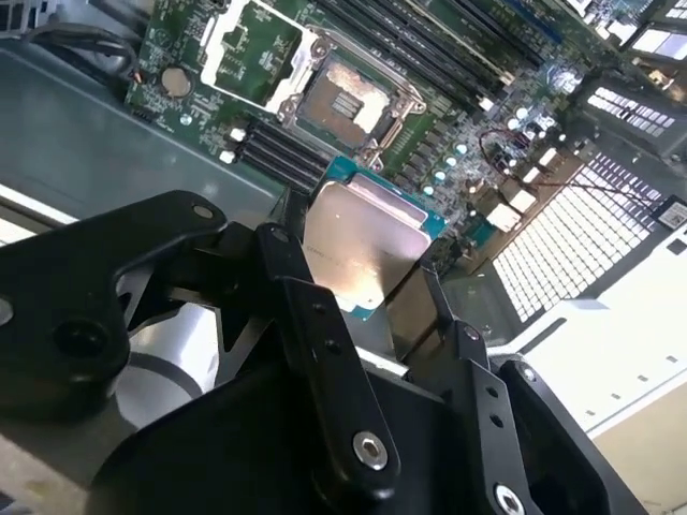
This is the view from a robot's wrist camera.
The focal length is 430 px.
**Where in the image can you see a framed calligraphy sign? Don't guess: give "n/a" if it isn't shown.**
n/a

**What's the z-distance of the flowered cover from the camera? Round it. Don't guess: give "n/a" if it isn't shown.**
n/a

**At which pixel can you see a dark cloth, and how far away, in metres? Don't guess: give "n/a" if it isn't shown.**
n/a

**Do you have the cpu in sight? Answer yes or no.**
yes

